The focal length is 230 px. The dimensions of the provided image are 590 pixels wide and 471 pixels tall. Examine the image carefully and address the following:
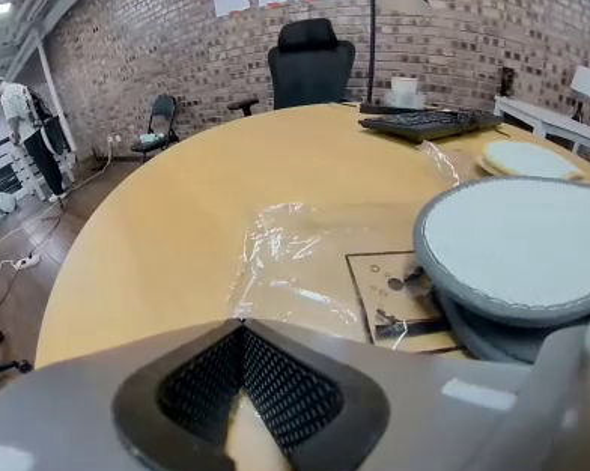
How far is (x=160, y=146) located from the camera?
1.78m

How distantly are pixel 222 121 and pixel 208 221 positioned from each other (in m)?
2.08

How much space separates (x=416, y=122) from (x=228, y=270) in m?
0.39

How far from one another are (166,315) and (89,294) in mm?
74

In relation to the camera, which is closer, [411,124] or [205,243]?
[205,243]

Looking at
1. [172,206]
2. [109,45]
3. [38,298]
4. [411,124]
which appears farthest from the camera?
[109,45]

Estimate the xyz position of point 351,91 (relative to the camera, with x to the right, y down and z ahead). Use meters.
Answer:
(0.455, -1.034, 1.494)

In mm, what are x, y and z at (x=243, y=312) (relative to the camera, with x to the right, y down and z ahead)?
(-28, 44, 125)

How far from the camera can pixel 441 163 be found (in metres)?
0.25

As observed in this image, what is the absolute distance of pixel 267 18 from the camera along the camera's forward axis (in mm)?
1251

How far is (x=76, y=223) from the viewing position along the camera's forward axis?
4.672 feet

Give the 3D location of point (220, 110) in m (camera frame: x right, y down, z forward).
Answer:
(-0.651, -1.162, 1.825)

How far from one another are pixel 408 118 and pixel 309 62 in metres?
1.10

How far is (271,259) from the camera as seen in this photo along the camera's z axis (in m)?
0.16

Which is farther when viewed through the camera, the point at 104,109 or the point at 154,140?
the point at 104,109

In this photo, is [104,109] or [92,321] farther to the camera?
[104,109]

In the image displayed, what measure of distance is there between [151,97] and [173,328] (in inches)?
108.95

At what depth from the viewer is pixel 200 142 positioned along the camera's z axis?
0.41 meters

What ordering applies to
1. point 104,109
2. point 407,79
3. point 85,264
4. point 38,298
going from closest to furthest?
point 85,264 → point 407,79 → point 38,298 → point 104,109

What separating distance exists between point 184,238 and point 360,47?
1.78 meters

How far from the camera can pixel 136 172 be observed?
0.31 m

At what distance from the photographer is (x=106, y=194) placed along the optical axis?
1.80m

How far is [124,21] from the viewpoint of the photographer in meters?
1.31
